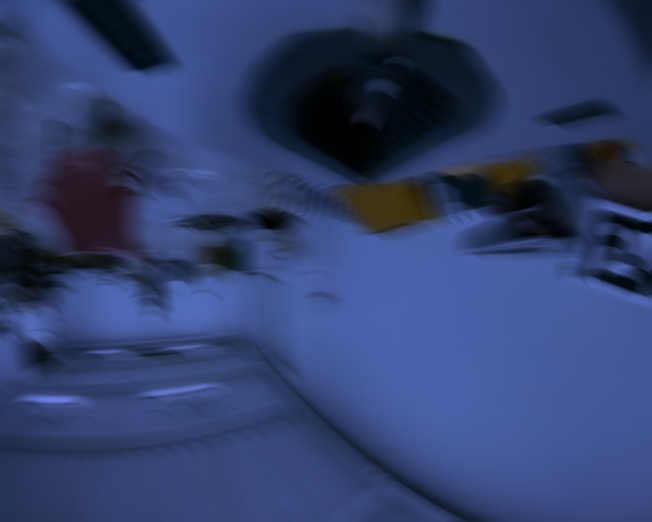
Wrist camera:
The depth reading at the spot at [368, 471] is one hundred twenty centimetres.
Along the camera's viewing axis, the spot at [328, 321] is two hundred six centimetres out.
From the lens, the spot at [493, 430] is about sixty-five centimetres away.
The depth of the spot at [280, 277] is three hundred fourteen centimetres.
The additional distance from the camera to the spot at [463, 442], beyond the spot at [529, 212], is sixty-four centimetres.
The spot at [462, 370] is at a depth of eighty-eight centimetres.
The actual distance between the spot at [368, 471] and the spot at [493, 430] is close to one hundred eighteen centimetres.
